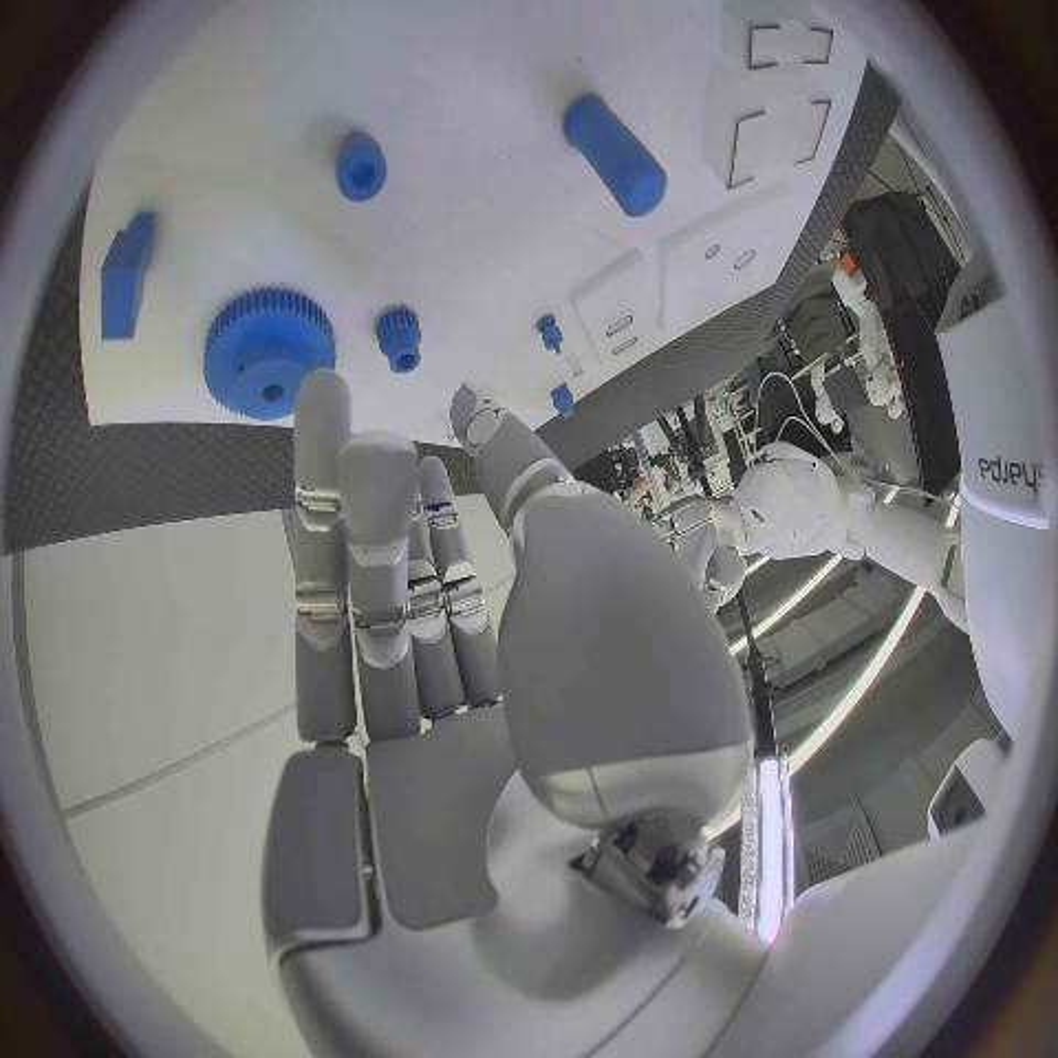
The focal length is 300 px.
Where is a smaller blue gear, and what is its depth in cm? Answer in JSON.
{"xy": [400, 336], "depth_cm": 12.7}
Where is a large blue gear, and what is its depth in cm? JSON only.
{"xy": [270, 355], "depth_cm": 8.8}
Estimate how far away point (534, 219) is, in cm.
11.0
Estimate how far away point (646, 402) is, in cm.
49.9
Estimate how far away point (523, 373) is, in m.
0.244
